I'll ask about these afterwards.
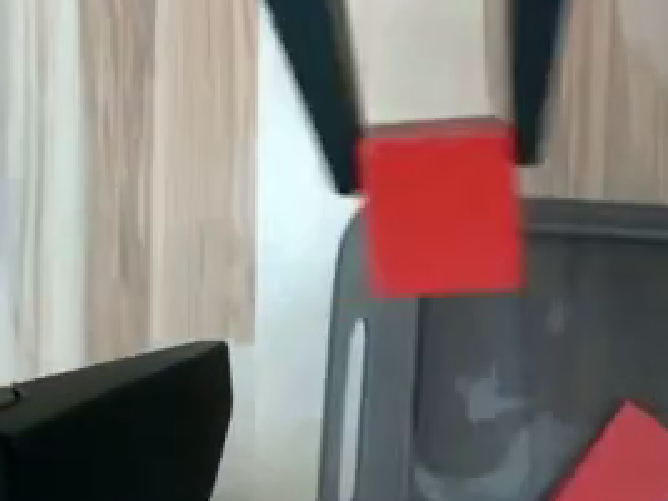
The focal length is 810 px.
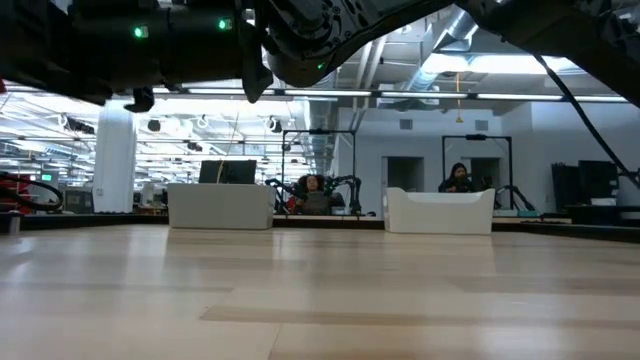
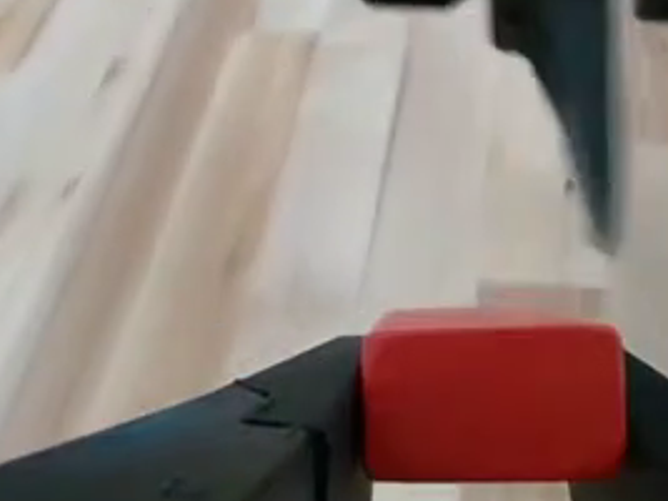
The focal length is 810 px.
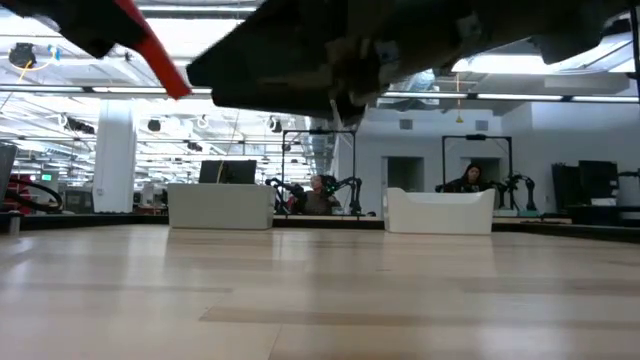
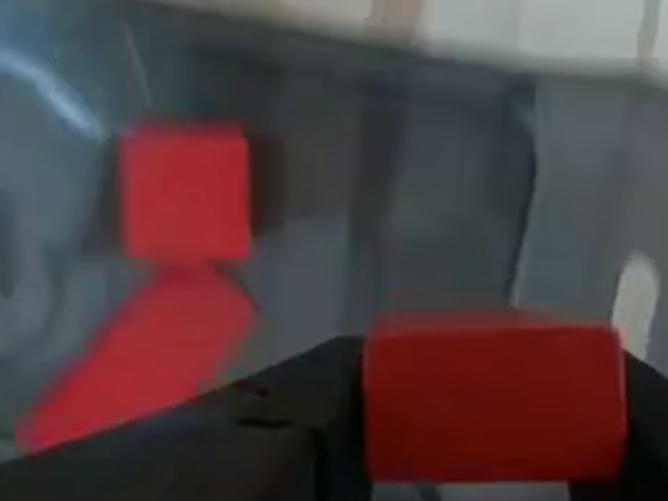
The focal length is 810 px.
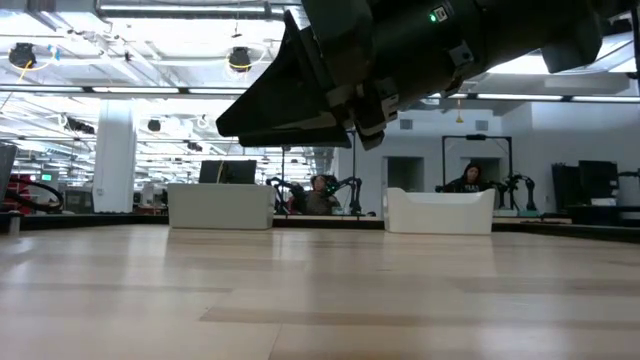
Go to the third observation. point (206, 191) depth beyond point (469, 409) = 0.270 m
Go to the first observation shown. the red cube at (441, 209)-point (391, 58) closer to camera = The red cube at (441, 209)
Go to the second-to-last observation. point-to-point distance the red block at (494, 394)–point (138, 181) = 0.163 m
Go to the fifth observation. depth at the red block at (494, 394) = 0.082 m
